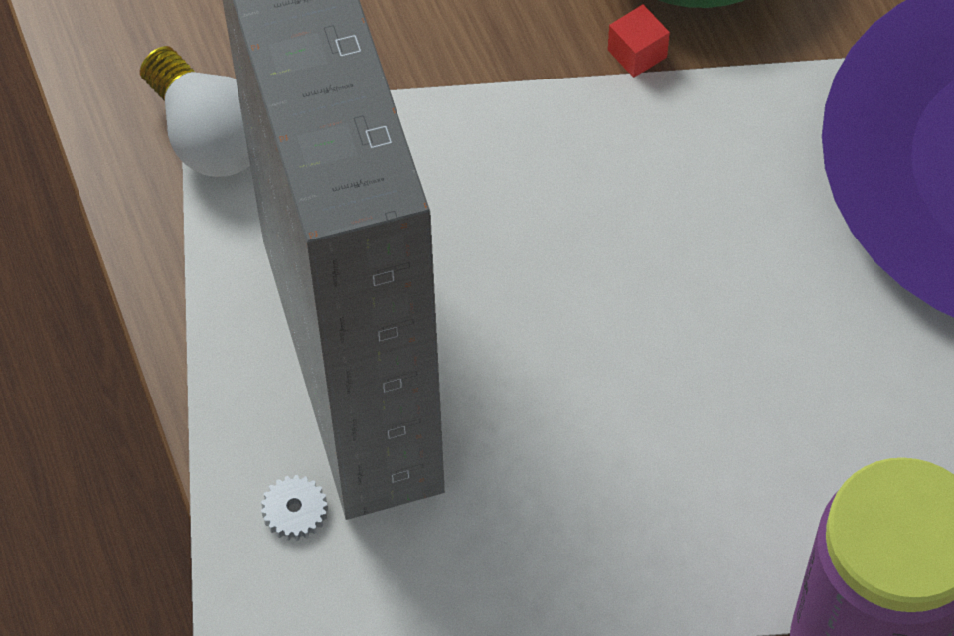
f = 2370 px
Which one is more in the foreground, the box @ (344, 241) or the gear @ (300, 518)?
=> box
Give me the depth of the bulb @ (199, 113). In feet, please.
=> 4.4
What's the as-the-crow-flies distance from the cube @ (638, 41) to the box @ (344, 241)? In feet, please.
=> 1.4
